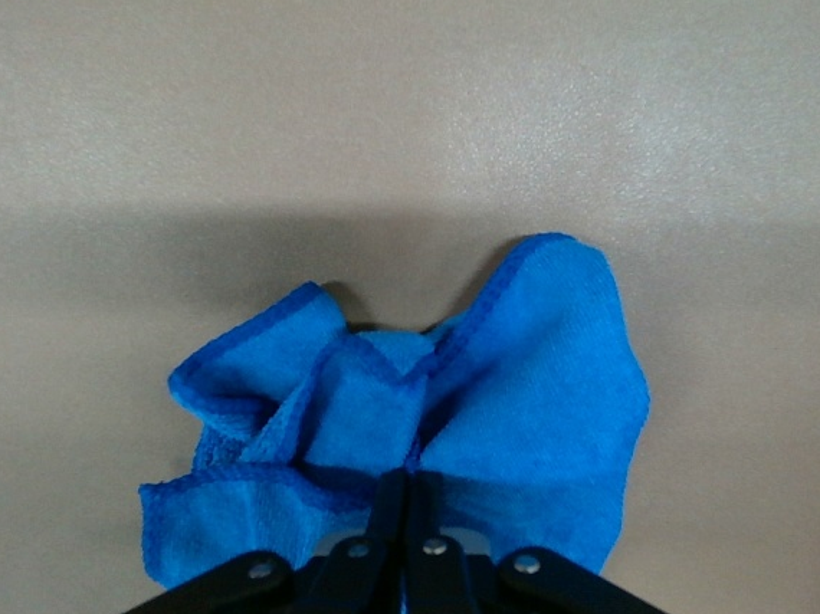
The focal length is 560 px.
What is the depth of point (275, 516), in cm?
15.0
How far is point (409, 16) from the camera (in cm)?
15.4
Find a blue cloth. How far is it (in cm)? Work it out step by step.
Position in the image: (518, 399)
Endpoints: (197, 415), (647, 399)
Apparent size = √((647 - 197)² + (415 - 399)²) = 450 px
Physical size ≈ 12.5 cm
Distance = focal length · physical size / apparent size = 560 · 12.5 / 450 = 15.6 cm
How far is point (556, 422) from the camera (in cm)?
14.8
